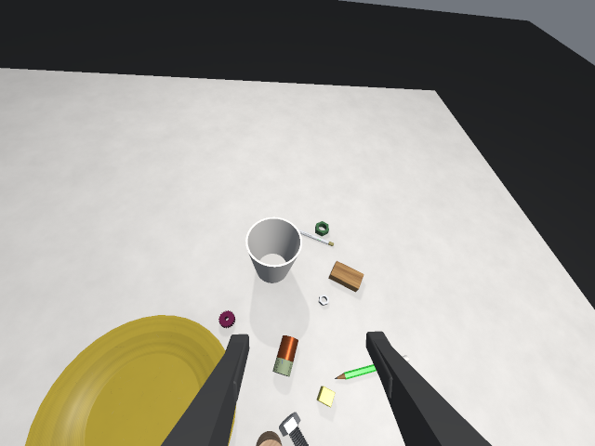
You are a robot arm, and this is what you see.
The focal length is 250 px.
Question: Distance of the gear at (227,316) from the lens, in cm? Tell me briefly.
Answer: Seen from the camera, the gear at (227,316) lies at a depth of 39.2 cm.

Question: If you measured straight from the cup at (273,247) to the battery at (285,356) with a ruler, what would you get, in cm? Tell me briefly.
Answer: From the cup at (273,247) to the battery at (285,356) it is 17.8 cm.

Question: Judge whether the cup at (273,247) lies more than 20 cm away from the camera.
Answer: yep

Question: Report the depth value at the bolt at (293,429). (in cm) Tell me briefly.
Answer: The z-distance from the camera to the bolt at (293,429) is 32.2 cm.

